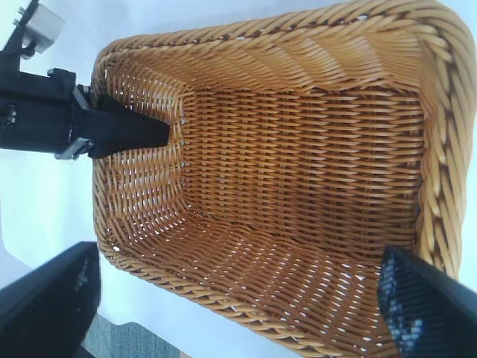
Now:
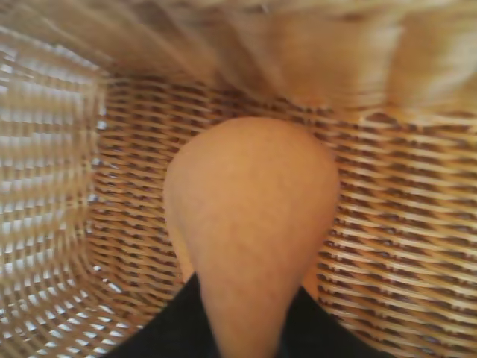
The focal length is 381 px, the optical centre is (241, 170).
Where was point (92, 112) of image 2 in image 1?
[177, 115]
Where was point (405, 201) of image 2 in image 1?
[337, 134]
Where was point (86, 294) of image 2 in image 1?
[184, 219]
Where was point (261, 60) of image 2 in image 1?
[242, 71]
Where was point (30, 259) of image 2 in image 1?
[154, 199]
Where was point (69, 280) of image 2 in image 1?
[175, 212]
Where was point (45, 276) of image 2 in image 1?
[162, 209]
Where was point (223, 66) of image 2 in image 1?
[230, 77]
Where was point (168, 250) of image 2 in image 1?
[224, 187]
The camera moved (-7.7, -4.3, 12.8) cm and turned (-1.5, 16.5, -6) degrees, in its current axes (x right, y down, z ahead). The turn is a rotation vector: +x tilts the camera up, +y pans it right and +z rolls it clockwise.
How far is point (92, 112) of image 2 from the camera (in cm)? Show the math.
Match in image 1: (177, 115)
Lens distortion: small
Without the rotation = (177, 115) rotated by (1.5, -16.5, 6) degrees = (62, 86)
Parallax in x = 62 - 92 = -30 px
Pixels from centre = 62 - 241 = -179 px
Depth = (focal length · move right - pixels from centre · move ahead) / parallax = (381 · (-7.7) - (-179) · 12.8) / (-30) = (-2933.7 - (-2291.2)) / (-30) = -642.5 / (-30) = 21.4 cm
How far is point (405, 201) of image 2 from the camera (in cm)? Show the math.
Match in image 1: (337, 134)
Lens distortion: small
Without the rotation = (337, 134) rotated by (1.5, -16.5, 6) degrees = (229, 129)
Parallax in x = 229 - 405 = -176 px
Pixels from centre = 229 - 241 = -12 px
Depth = (focal length · move right - pixels from centre · move ahead) / parallax = (381 · (-7.7) - (-12) · 12.8) / (-176) = (-2933.7 - (-153.6)) / (-176) = -2780.1 / (-176) = 15.8 cm
